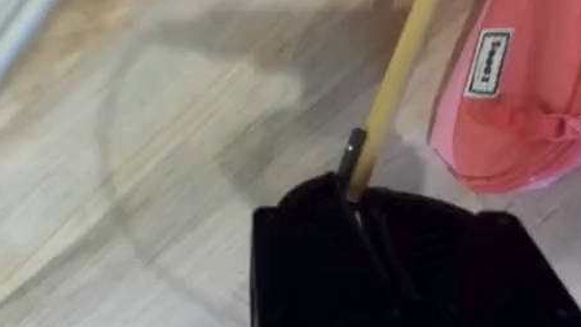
estimated 3D distance, the spot at column 312, row 53 to the spot at column 198, row 193: 12.0 centimetres.
direct distance the spot at column 167, row 106–the spot at column 153, row 177: 5.0 centimetres.
line length the spot at column 307, row 9 to the spot at column 434, row 17: 7.9 centimetres.
depth reading for the spot at column 312, row 53: 30.3 centimetres.
range to the spot at column 60, row 147: 31.2 centimetres.
the spot at column 198, row 193 z-depth: 31.8 centimetres.
